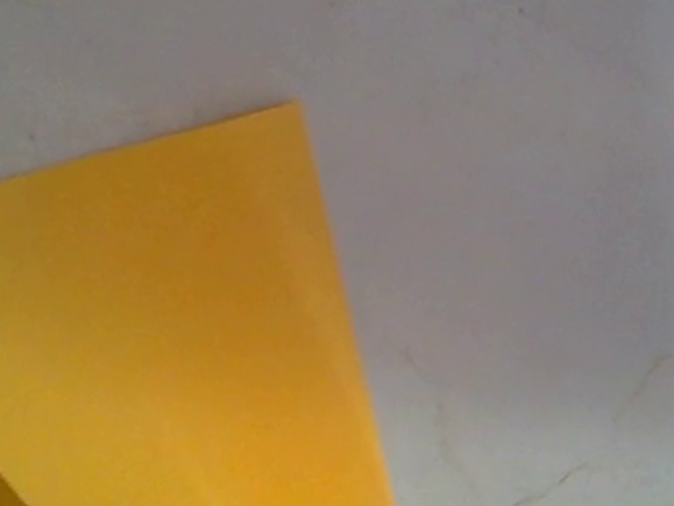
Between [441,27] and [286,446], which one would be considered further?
[441,27]

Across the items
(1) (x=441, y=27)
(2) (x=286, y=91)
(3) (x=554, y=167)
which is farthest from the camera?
(3) (x=554, y=167)

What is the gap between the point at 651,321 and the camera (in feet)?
0.895

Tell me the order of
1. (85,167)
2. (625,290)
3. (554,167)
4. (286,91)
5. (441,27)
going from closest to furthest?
(85,167), (286,91), (441,27), (554,167), (625,290)

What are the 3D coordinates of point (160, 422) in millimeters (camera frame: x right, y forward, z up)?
(-32, 154, -31)

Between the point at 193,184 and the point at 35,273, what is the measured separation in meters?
0.034

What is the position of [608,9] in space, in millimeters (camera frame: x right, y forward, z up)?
(78, 249, 70)

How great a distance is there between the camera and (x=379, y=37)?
18.8 centimetres

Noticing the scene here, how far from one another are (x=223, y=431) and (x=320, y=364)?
0.027 m

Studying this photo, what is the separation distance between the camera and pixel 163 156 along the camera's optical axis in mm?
153

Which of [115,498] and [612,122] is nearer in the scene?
[115,498]

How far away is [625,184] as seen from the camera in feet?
0.850

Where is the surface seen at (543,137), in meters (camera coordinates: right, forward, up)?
(0.056, 0.230, 0.031)

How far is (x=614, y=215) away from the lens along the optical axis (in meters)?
0.255

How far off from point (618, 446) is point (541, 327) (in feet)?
0.198

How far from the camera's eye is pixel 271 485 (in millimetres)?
171

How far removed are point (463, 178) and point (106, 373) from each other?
0.102 metres

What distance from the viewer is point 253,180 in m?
0.167

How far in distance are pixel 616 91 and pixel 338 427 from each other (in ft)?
0.453

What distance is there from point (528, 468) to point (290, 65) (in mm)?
129

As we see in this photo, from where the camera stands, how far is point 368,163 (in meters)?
0.187

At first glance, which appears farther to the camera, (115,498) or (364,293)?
(364,293)

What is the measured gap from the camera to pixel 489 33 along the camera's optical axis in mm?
213
